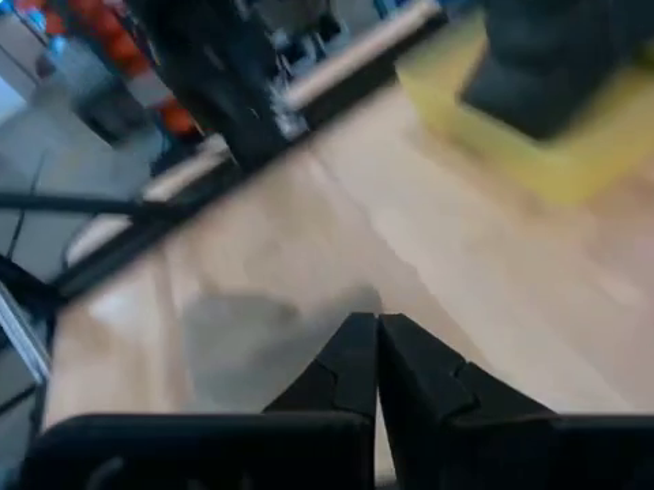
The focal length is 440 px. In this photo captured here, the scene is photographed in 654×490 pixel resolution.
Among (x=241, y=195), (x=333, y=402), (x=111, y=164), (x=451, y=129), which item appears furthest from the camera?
(x=111, y=164)

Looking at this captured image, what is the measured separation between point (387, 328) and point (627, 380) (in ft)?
0.823

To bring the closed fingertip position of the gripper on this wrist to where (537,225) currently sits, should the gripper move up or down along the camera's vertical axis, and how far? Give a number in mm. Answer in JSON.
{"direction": "up", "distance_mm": 35}

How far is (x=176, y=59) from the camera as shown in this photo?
0.880 ft

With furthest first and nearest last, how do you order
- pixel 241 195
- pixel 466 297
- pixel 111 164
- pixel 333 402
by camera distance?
pixel 111 164 → pixel 241 195 → pixel 466 297 → pixel 333 402

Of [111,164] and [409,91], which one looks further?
[111,164]

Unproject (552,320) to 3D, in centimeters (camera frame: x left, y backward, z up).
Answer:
(-15.9, -30.9, -5.3)

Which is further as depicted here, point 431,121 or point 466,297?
point 431,121

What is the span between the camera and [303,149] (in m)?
0.624

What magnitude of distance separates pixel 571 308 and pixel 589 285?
0.023m

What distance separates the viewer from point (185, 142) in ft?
8.882

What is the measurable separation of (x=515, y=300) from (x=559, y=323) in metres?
0.035

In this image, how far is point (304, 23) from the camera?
32.4 cm

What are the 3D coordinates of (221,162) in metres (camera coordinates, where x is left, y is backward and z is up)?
(0.160, -0.678, 0.125)

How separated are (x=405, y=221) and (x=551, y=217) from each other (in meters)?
0.132

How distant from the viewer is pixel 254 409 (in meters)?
0.372

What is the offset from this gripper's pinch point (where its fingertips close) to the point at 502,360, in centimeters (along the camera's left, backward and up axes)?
(-11.1, -19.8, -6.2)

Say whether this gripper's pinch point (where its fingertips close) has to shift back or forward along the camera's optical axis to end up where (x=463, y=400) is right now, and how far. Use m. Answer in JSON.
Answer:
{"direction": "back", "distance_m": 0.047}

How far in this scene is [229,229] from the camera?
1.894 feet

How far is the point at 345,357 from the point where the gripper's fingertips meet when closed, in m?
0.033

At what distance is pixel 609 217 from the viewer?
0.339 metres

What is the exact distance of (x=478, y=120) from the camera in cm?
38.9

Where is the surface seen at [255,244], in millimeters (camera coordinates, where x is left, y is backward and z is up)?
(85, -529, 1)

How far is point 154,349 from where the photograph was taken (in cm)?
49.0

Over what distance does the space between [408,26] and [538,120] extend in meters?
0.372

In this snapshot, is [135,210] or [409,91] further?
[135,210]

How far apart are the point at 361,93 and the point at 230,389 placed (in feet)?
1.411
